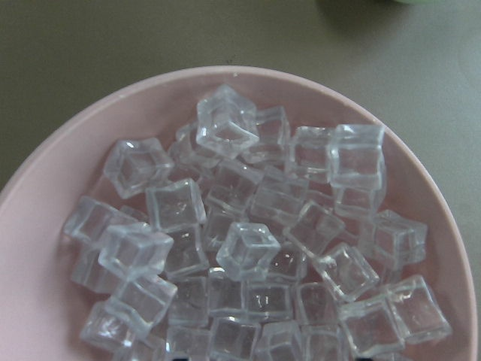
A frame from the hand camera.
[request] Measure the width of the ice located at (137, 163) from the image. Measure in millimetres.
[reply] Approximately 29 mm.
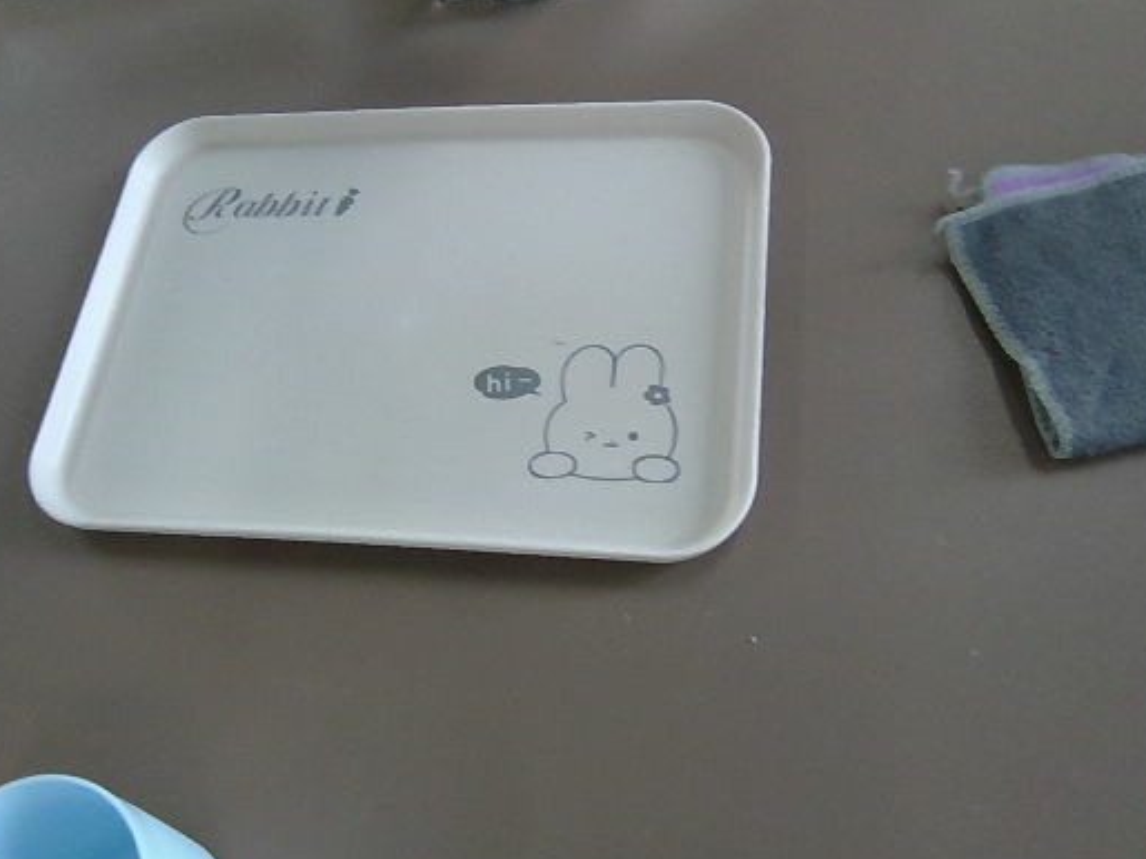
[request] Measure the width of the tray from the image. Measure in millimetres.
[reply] Approximately 288 mm.
